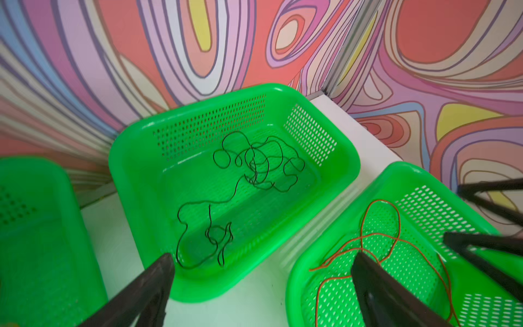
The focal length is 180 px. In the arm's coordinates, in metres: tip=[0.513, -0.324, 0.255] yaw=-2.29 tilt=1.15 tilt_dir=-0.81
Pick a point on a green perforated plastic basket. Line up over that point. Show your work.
Green perforated plastic basket: at (166, 172)
Going straight down, the gripper lands at: (230, 299)
Error right in the image ≈ -0.142 m
Error up in the image ≈ 0.187 m
Image right, in the arm's axes = (cos(yaw), sin(yaw)) = (cos(-2.29), sin(-2.29)) = (-0.659, -0.752)
Image up, in the arm's axes = (-sin(yaw), cos(yaw)) = (0.752, -0.659)
Move = error right * image right + error up * image up = -0.142 * (-0.659, -0.752) + 0.187 * (0.752, -0.659) = (0.234, -0.016) m
Target = tip + move = (0.513, -0.324) + (0.234, -0.016) = (0.747, -0.340) m
Length of the move = sqrt(0.234^2 + (-0.016)^2) = 0.235 m
Lined up to begin with (within 0.02 m)? 0.235 >= 0.02, so no
